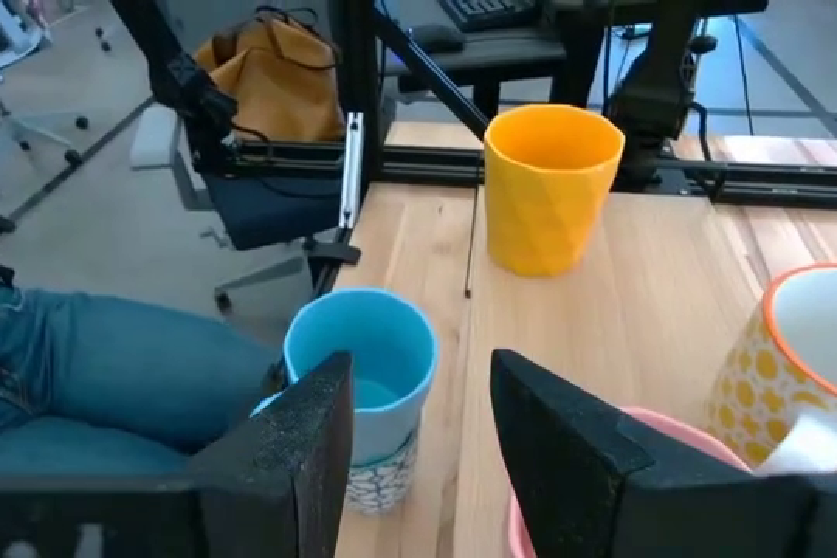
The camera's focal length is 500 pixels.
Question: Would the hand remain short of the yellow-dotted white mug @ x=792, y=408 following a 5 cm forward move along its axis?
Answer: Yes.

Question: Where does the blue mug @ x=365, y=323 sit, left or right, with respect to the gripper?
Answer: left

Question: how much do we shift the wrist sideways to center the fingers on the yellow-dotted white mug @ x=792, y=408
I need it in cm. Roughly is fine. Number only. Count right as positive.
Answer: 15

Question: In the gripper's frame of reference, is the yellow-dotted white mug @ x=792, y=408 up or down from the jaws' axis, and how much? I need it in cm. Roughly is fine. Number only. Positive means down.
Answer: 6

